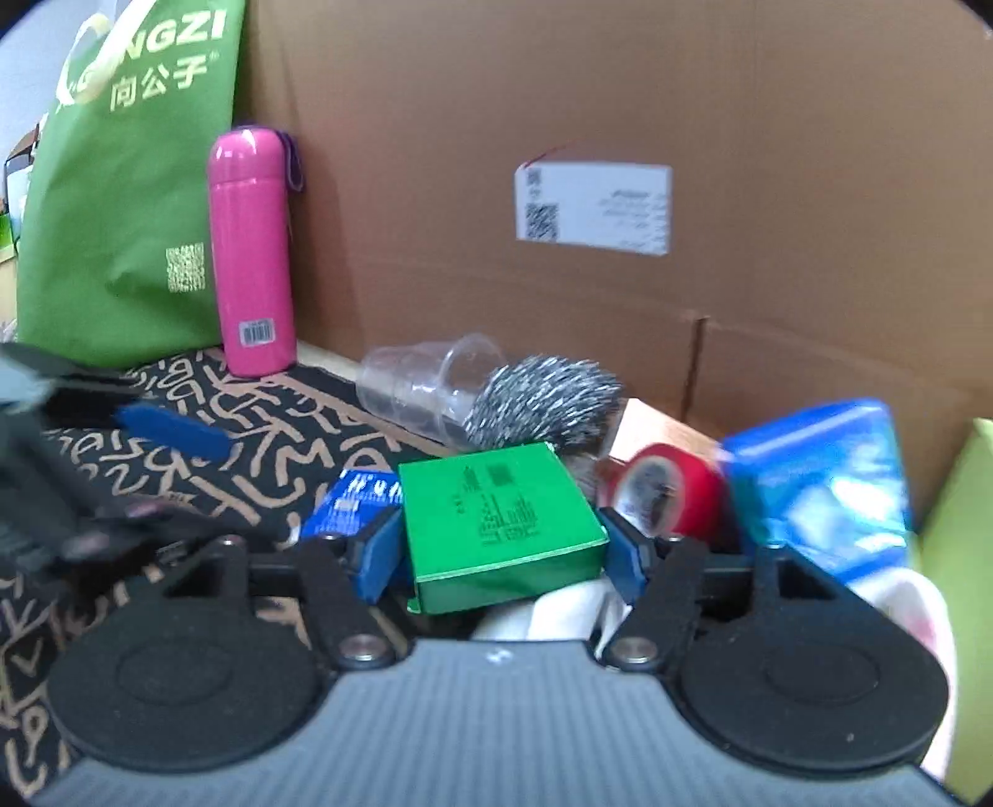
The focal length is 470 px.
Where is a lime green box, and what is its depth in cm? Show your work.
Position in the image: (501, 525)
Opposite edges: (408, 540), (593, 512)
Size in the image = √((593 - 408)² + (540 - 512)²) = 187 px
True size ≈ 5.0 cm
Depth = focal length · true size / size in the image = 470 · 5.0 / 187 = 12.6 cm
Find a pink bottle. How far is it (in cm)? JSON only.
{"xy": [246, 166], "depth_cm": 27.1}
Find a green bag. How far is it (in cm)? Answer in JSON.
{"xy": [115, 273], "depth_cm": 31.5}
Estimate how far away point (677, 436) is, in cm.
18.4
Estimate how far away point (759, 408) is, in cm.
18.7
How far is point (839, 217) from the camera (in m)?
0.133
